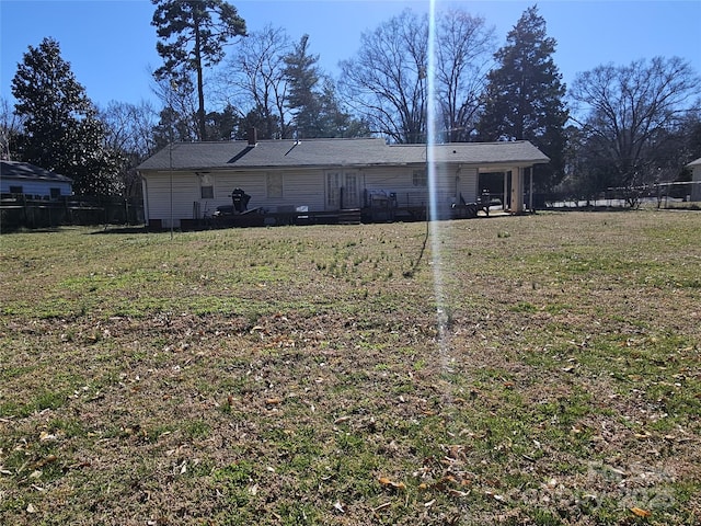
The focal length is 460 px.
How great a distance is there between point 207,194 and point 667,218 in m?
19.0

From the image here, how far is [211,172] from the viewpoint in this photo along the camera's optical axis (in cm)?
2050

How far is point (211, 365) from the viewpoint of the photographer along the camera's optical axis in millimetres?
4148

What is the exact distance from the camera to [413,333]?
4848 millimetres

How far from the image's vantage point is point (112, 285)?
6.95m

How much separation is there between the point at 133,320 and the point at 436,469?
13.4ft

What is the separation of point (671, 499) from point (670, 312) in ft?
11.8

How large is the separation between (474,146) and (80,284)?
2197 cm

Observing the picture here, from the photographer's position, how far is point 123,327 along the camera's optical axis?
5.13 m

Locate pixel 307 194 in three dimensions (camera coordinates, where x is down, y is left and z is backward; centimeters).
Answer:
(-321, 203, -2136)

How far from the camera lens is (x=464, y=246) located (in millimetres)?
10609

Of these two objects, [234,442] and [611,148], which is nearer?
[234,442]

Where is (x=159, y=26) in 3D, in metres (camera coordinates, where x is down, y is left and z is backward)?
(-16.32, 13.21, -31.47)

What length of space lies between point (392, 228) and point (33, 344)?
12.4m

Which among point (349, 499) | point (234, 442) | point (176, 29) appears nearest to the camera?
point (349, 499)

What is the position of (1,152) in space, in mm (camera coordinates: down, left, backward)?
(-9097, 28830, -37625)

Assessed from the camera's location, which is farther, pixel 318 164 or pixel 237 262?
pixel 318 164

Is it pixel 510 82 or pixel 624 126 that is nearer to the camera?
pixel 510 82

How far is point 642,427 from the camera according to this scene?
9.88ft

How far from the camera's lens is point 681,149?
159 feet

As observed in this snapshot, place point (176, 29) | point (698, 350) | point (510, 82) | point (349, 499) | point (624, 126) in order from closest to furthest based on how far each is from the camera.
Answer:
point (349, 499) < point (698, 350) < point (176, 29) < point (510, 82) < point (624, 126)

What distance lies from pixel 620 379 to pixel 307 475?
8.78 ft

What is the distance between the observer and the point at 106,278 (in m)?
7.45
